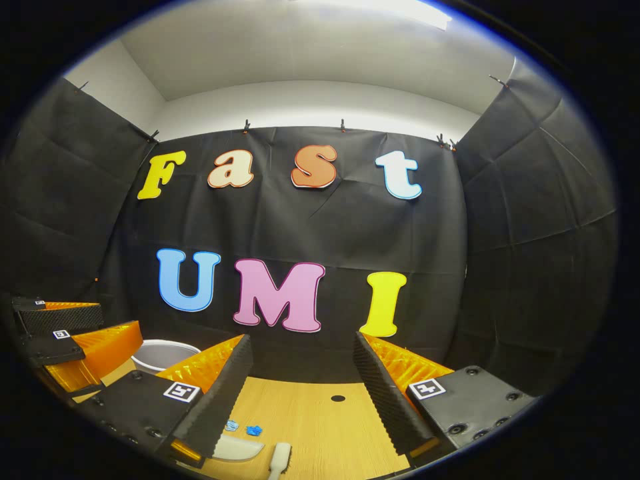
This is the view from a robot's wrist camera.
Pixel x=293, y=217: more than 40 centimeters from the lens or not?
Yes

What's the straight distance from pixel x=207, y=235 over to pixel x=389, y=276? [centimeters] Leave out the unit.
77.9

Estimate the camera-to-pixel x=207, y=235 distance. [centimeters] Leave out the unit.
85.5

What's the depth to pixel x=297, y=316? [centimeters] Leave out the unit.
78.6

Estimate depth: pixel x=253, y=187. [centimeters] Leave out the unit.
89.1

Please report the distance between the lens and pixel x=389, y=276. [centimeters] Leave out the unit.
83.3

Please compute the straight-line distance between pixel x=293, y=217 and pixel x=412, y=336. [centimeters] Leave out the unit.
74.7

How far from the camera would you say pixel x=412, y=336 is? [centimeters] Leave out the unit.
78.0

